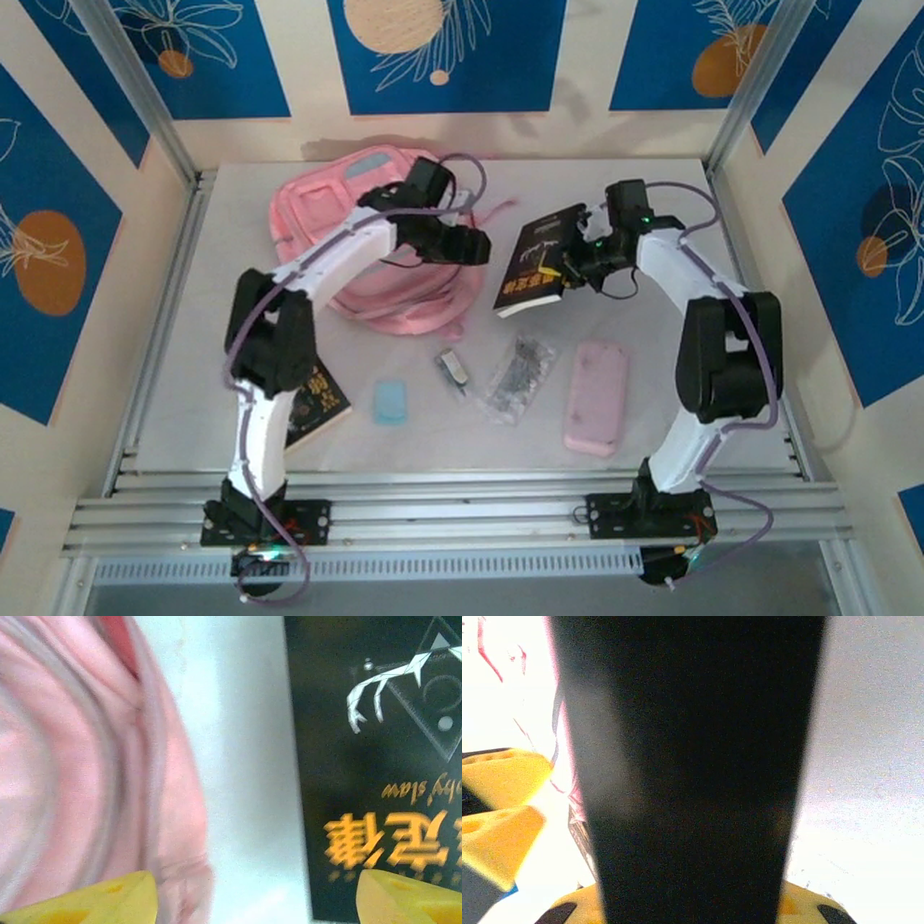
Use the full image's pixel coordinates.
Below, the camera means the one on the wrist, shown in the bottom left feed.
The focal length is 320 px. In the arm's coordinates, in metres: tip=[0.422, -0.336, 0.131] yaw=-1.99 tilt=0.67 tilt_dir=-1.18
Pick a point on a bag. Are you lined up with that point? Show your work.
Bag: pixel (65, 777)
Where the gripper would land if lowered straight down: (168, 830)
Offset right in the picture ~ -0.054 m
Offset up in the picture ~ 0.034 m
Picture right, in the arm's axes = (cos(yaw), sin(yaw)) = (cos(-1.99), sin(-1.99)) = (-0.407, -0.913)
Picture up, in the arm's axes = (-sin(yaw), cos(yaw)) = (0.913, -0.407)
Move = offset right * picture right + offset up * picture up = -0.054 * (-0.407, -0.913) + 0.034 * (0.913, -0.407) = (0.053, 0.035) m
Goal = tip + move = (0.422, -0.336) + (0.053, 0.035) = (0.475, -0.301) m
Length of the move = sqrt(0.053**2 + 0.035**2) = 0.064 m
Lined up (within 0.02 m)? 0.064 >= 0.02, so no
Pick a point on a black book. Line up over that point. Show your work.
Black book: pixel (396, 736)
Where the gripper would land if lowered straight down: (168, 830)
Offset right in the picture ~ 0.089 m
Offset up in the picture ~ 0.051 m
Picture right, in the arm's axes = (cos(yaw), sin(yaw)) = (cos(-1.99), sin(-1.99)) = (-0.407, -0.913)
Picture up, in the arm's axes = (-sin(yaw), cos(yaw)) = (0.913, -0.407)
Move = offset right * picture right + offset up * picture up = 0.089 * (-0.407, -0.913) + 0.051 * (0.913, -0.407) = (0.010, -0.102) m
Goal = tip + move = (0.422, -0.336) + (0.010, -0.102) = (0.432, -0.438) m
Length of the move = sqrt(0.010**2 + (-0.102)**2) = 0.102 m
Already lined up (within 0.02 m)? 0.102 >= 0.02, so no
